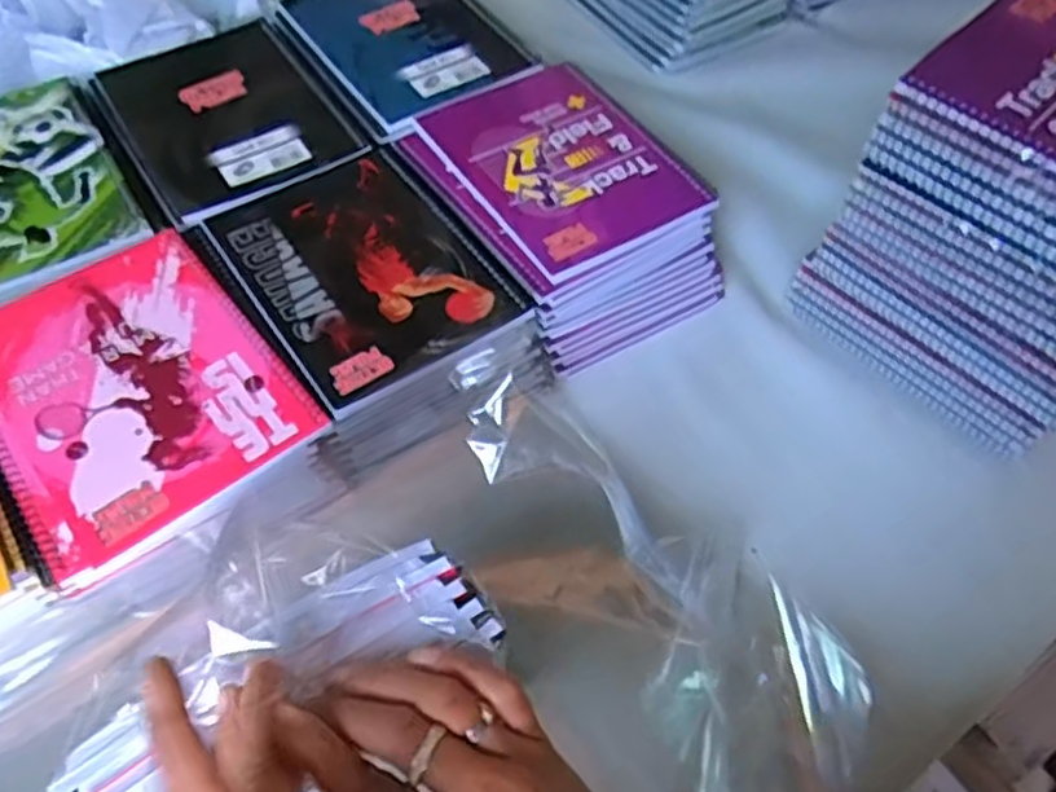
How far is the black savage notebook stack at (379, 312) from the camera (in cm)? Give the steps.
Opposite edges: (266, 195), (439, 415)
Real span ≈ 19.8 cm
Span in the image = √((439 - 266)² + (415 - 195)²) = 280 px
Focal length ≈ 850 px
Depth = focal length · real span / span in the image = 850 · 19.8 / 280 = 60.1 cm
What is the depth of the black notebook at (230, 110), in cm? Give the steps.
Opposite edges: (130, 155), (310, 80)
Real span ≈ 15.4 cm
Span in the image = √((310 - 130)² + (155 - 80)²) = 195 px
Depth = focal length · real span / span in the image = 850 · 15.4 / 195 = 67.1 cm
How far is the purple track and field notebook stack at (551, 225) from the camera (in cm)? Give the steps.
Opposite edges: (493, 87), (667, 328)
Real span ≈ 23.0 cm
Span in the image = √((667 - 493)² + (328 - 87)²) = 297 px
Depth = focal length · real span / span in the image = 850 · 23.0 / 297 = 65.8 cm
